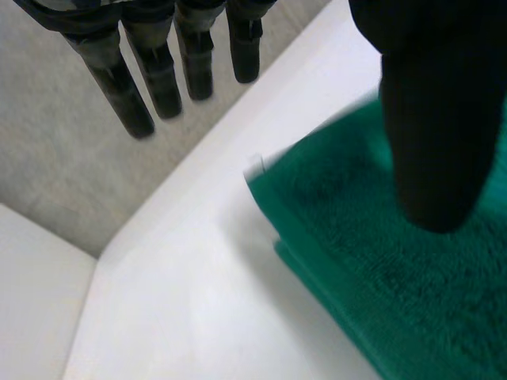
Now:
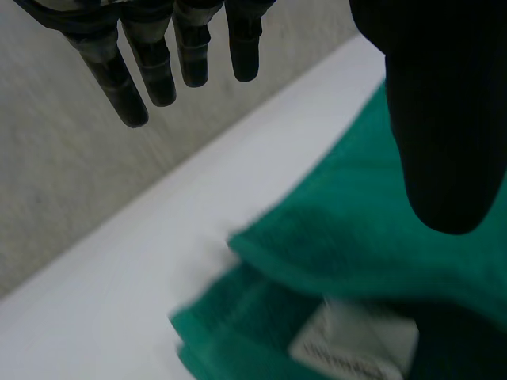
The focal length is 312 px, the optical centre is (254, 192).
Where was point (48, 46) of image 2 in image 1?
out of view
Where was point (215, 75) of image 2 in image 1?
out of view
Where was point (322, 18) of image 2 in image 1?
out of view
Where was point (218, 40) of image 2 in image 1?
out of view
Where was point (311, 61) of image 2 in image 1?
out of view
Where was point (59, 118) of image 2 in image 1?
out of view
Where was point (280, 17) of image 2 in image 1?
out of view
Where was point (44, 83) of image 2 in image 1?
out of view
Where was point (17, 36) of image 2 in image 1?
out of view
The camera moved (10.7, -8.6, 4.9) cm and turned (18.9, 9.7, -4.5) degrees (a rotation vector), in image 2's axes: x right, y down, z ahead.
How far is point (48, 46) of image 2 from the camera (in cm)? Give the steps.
In image 1: out of view, so can't triangulate
Estimated depth ≈ 50.8 cm
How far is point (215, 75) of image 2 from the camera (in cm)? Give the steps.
In image 1: out of view, so can't triangulate
Estimated depth ≈ 66.1 cm
